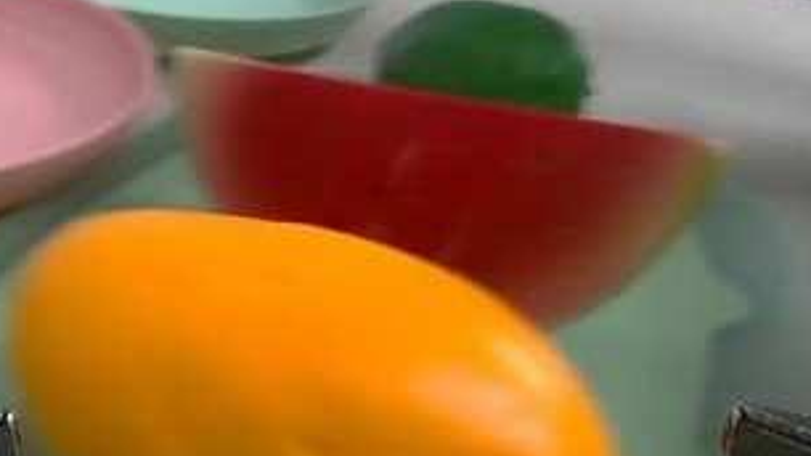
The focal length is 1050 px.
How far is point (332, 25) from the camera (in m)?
0.432
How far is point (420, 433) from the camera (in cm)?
15.0
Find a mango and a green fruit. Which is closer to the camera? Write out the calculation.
Mango: at (290, 401), depth ≈ 15.1 cm
Green fruit: at (496, 51), depth ≈ 32.7 cm
Compare the depths: 15.1 < 32.7
Closer: mango
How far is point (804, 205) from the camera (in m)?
0.373
